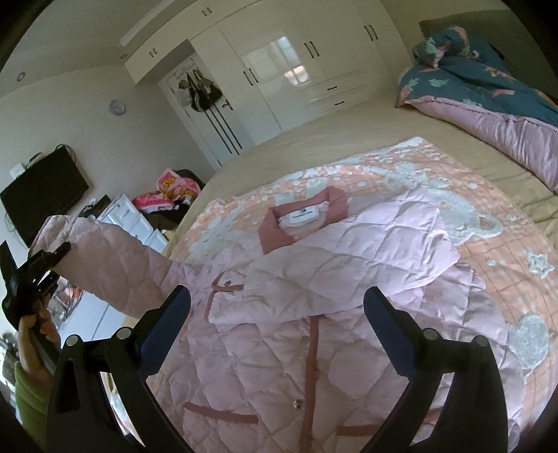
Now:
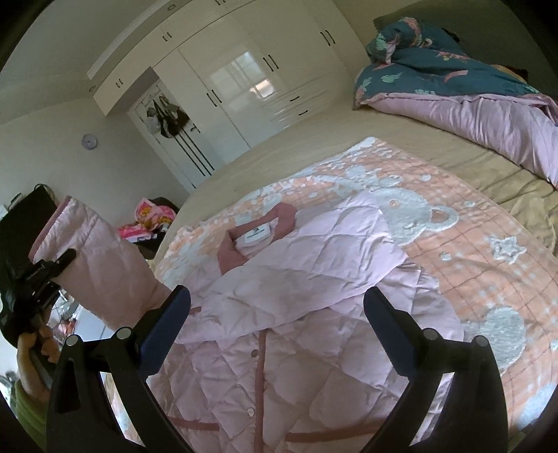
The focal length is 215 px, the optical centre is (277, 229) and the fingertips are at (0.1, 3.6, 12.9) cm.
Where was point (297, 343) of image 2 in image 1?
[354, 332]
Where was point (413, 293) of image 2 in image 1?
[467, 290]
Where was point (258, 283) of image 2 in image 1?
[314, 265]
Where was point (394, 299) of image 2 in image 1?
[453, 294]
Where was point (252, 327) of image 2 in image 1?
[306, 311]
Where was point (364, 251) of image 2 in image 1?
[427, 246]
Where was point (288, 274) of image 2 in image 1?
[347, 259]
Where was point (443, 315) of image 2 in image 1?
[493, 314]
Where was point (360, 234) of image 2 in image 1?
[422, 228]
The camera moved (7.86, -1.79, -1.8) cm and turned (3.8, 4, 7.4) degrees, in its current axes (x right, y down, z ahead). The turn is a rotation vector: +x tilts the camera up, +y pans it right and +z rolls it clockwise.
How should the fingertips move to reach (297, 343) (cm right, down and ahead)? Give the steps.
Match in image 1: (354, 332)
Lens distortion: too large to triangulate
Depth by eye ≈ 27.0 cm
Right of the camera ≈ 2.7 cm
Down from the camera ≈ 16.1 cm
Offset = (right, down, depth) − fingertips = (2.7, 16.1, 27.0) − (0.1, 3.6, 12.9) = (2.6, 12.5, 14.1) cm
Between the fingers? no
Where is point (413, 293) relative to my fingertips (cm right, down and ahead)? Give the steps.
Match in image 1: (467, 290)
Lens distortion: too large to triangulate
Depth by eye ≈ 21.9 cm
Right of the camera ≈ 16.8 cm
Down from the camera ≈ 7.9 cm
Offset = (right, down, depth) − fingertips = (16.8, 7.9, 21.9) − (0.1, 3.6, 12.9) = (16.7, 4.3, 9.0) cm
Between the fingers? no
